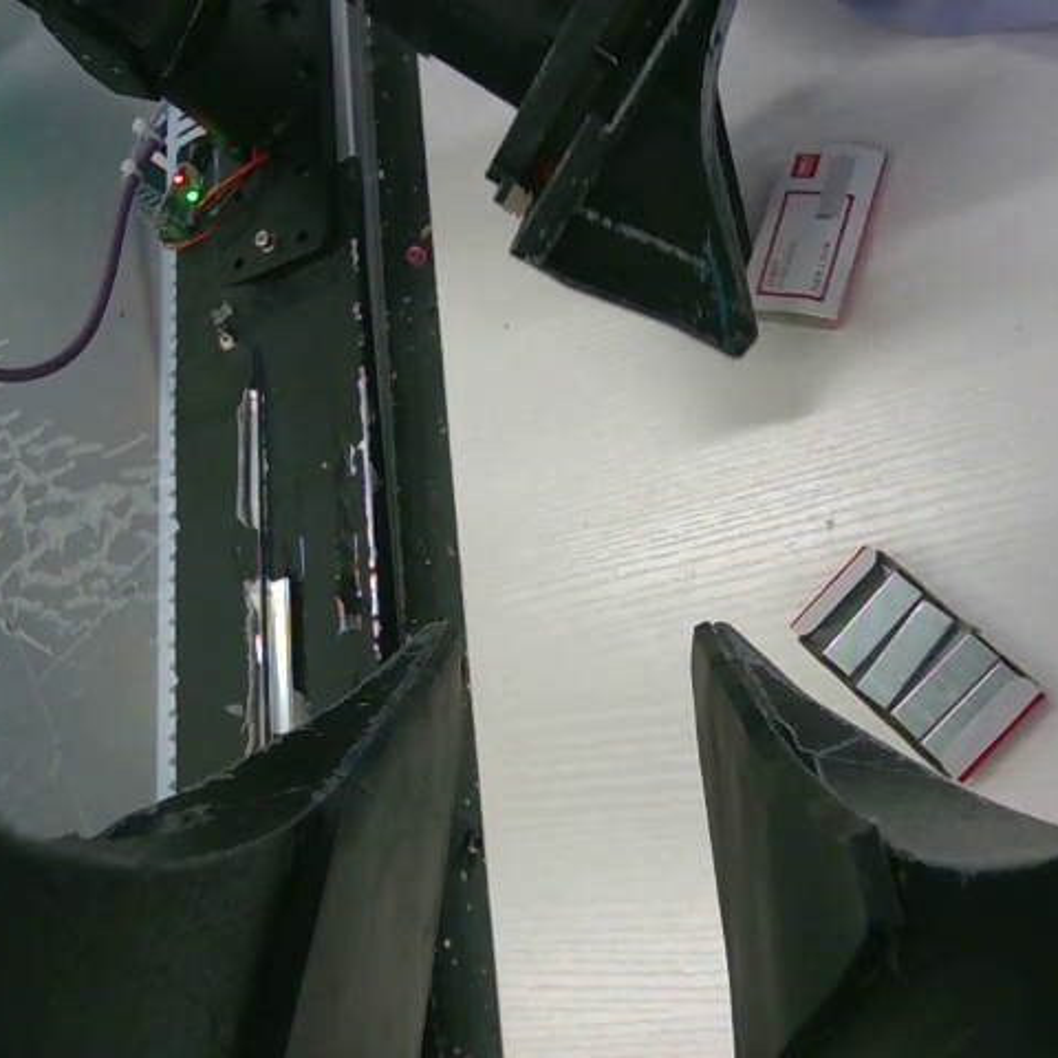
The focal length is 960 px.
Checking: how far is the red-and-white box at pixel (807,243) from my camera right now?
Estimated at 14.1 inches.
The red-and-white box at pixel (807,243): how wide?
Close to 1.5 inches.
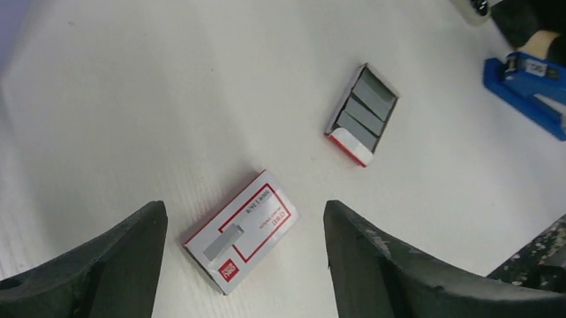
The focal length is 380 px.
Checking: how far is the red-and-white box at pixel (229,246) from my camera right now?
Estimated at 8.6 inches.
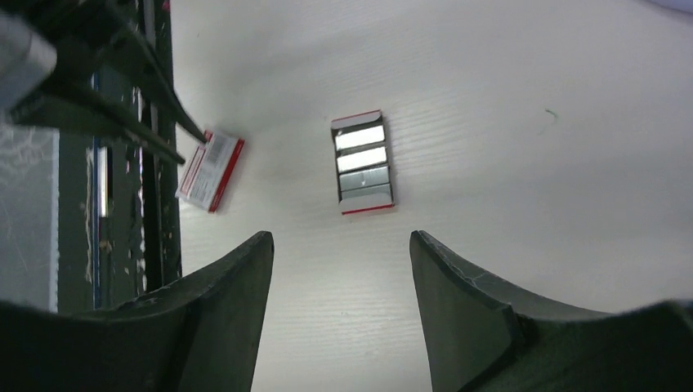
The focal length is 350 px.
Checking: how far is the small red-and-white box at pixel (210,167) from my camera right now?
Estimated at 11.8 inches.
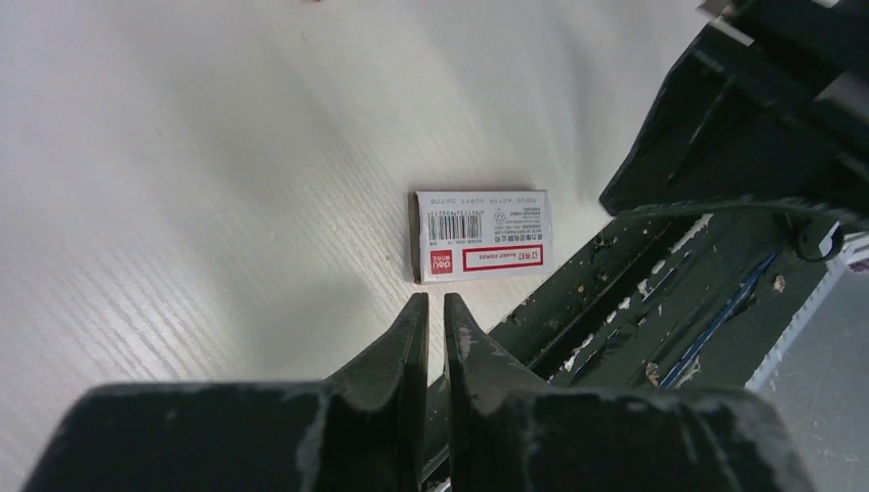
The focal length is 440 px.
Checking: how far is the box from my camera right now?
Estimated at 7.7 inches.
